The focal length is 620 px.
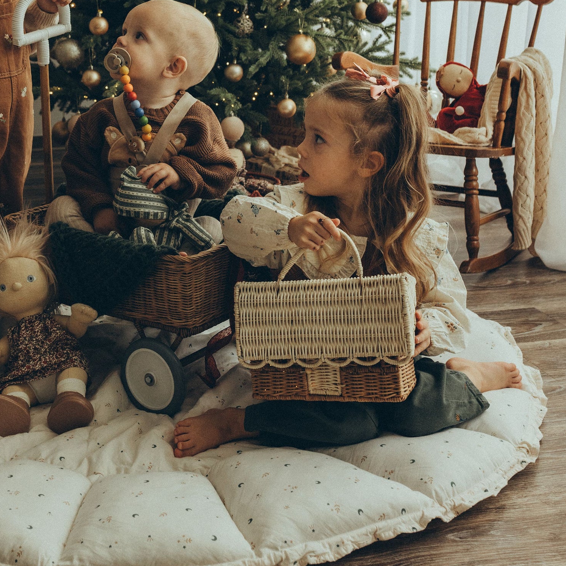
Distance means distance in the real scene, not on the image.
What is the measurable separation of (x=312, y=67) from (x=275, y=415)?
1.77m

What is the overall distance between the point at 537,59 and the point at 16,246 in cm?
182

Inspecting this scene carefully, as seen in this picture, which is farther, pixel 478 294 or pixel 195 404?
pixel 478 294

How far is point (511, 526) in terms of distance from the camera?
995mm

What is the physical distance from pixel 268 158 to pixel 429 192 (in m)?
1.47

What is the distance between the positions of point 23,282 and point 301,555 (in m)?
0.79

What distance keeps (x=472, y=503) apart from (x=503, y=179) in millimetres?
1614

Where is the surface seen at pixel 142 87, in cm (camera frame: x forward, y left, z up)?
(145, 33, 46)

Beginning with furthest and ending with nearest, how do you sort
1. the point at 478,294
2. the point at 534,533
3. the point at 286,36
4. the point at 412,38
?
1. the point at 412,38
2. the point at 286,36
3. the point at 478,294
4. the point at 534,533

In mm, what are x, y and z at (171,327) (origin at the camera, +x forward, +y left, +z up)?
(1260, 228, -92)

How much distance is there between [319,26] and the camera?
10.4ft

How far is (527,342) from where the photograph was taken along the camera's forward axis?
5.36ft

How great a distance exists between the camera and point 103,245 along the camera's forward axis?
1220 mm

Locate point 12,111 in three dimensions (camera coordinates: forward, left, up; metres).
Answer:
(1.54, 0.68, 0.43)

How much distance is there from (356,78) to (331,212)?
27 centimetres

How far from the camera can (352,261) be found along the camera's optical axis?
123 centimetres

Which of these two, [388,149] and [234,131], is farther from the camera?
[234,131]

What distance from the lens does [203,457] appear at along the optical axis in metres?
1.14

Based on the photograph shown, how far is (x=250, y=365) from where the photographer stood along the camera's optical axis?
1.06 meters

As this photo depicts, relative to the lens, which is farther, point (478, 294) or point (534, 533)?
point (478, 294)

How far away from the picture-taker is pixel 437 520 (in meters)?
1.01

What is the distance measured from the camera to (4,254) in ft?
4.20

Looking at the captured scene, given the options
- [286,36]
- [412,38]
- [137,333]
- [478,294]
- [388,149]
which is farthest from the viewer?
[412,38]
